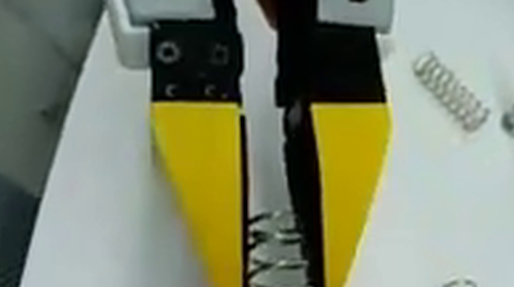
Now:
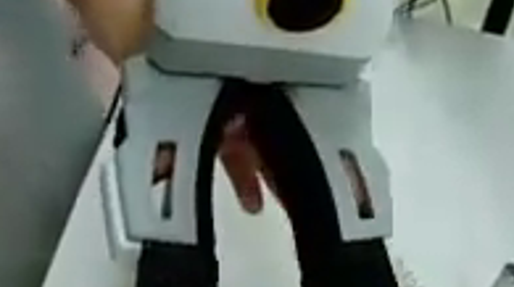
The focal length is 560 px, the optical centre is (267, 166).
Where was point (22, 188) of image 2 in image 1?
[39, 38]
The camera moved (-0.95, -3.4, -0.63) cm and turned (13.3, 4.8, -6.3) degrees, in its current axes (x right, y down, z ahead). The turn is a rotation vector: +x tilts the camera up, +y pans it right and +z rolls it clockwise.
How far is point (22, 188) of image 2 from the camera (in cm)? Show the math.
In image 1: (39, 38)
Lens distortion: too large to triangulate
Depth by eye ≈ 31.5 cm
